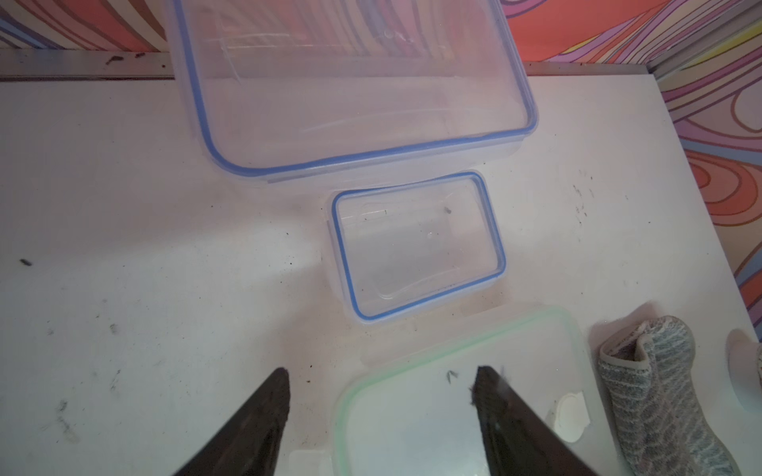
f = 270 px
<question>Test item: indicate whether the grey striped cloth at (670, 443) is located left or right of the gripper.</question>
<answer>Right.</answer>
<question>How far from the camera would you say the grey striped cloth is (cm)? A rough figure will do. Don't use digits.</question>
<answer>Thirty centimetres.</answer>
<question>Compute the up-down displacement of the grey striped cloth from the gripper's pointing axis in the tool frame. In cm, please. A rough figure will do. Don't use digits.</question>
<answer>Down twenty-four centimetres.</answer>
